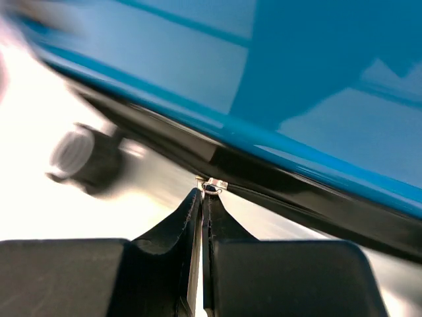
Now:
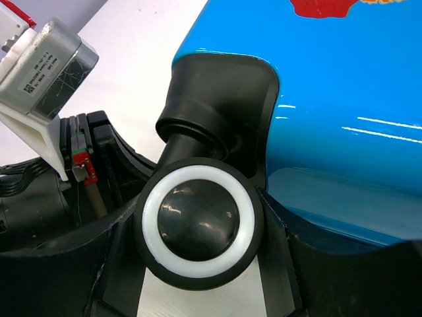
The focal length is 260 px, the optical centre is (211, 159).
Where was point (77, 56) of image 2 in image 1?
moved
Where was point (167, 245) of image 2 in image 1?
moved
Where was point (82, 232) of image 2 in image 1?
on the gripper
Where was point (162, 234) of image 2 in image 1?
moved
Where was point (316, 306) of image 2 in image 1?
on the gripper
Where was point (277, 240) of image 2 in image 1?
on the gripper
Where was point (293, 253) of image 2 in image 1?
on the gripper
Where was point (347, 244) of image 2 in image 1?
on the gripper
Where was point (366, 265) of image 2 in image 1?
on the gripper
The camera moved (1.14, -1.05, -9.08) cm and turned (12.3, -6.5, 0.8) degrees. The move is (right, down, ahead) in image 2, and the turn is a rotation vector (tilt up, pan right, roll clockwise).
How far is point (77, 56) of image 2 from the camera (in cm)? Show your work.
In image 1: it moved, so can't triangulate
Depth ≈ 13.2 cm
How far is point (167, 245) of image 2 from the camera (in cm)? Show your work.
In image 1: it moved, so can't triangulate
Depth ≈ 9.6 cm
